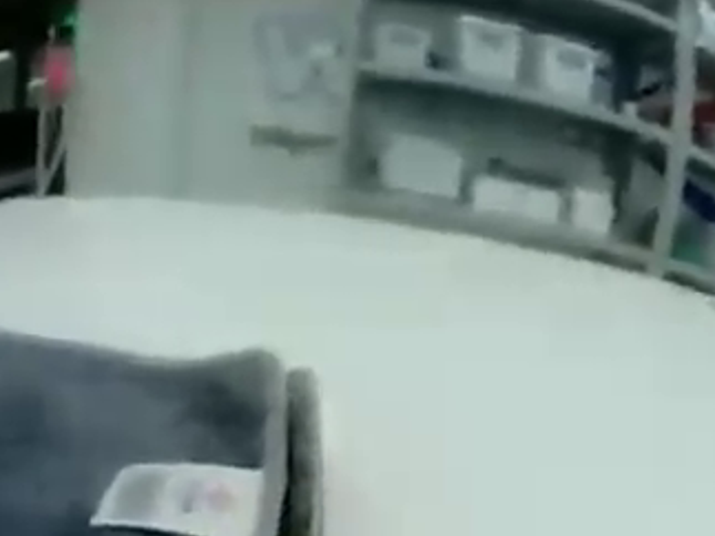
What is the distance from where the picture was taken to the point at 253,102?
2361 mm

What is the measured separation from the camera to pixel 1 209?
71.9 cm

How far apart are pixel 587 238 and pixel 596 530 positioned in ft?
6.819

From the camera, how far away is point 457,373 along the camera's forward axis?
28.6cm

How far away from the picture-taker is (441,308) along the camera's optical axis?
40.5 cm

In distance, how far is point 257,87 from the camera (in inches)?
92.30

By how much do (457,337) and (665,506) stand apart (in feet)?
0.653

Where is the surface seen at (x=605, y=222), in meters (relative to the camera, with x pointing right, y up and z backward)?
(1.214, 0.263, -2.085)

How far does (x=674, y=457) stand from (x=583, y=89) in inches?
75.01

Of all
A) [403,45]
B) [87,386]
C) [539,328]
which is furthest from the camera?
[403,45]

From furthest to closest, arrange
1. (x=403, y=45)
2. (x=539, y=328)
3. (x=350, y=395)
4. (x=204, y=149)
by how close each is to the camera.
(x=204, y=149) > (x=403, y=45) > (x=539, y=328) > (x=350, y=395)

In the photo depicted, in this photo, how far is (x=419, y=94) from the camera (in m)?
2.321

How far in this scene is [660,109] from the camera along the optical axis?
7.207ft

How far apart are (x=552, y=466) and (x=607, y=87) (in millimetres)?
2598

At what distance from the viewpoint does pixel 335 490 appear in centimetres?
16.9

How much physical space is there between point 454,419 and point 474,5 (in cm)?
243.9

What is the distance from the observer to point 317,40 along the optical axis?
2.300m

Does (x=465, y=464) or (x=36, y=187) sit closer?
(x=465, y=464)

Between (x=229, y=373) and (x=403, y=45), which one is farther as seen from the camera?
(x=403, y=45)

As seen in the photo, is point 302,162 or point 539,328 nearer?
point 539,328

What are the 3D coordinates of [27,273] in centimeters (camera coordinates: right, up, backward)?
(-31.1, 0.7, -37.0)

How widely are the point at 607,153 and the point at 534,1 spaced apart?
924mm

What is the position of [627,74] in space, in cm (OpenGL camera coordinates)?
(152.6, 114.0, -218.1)
